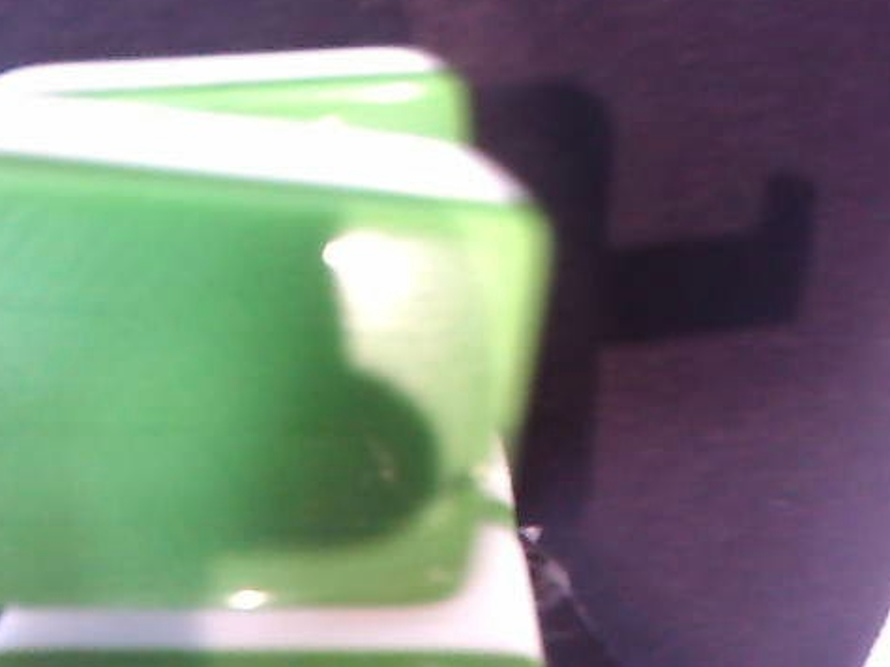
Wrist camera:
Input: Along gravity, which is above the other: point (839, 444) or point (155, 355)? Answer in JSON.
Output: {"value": "point (155, 355)"}
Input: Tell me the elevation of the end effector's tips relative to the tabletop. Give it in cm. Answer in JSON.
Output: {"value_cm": 1.9}
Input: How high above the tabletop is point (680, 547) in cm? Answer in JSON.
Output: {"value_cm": 0.0}
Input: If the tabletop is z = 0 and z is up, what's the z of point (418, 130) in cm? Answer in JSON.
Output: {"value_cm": 2.3}
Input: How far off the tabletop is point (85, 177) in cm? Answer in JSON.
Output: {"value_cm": 4.2}
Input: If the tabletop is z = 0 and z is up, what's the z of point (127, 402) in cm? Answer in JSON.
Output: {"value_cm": 4.4}
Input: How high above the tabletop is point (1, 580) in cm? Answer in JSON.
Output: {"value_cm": 4.3}
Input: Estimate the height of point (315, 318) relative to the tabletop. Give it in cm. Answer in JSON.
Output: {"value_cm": 4.5}
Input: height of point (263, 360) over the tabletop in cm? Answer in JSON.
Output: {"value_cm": 4.5}
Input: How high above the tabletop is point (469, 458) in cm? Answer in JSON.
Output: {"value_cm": 4.7}
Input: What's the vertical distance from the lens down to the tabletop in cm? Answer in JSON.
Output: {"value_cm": 9.7}
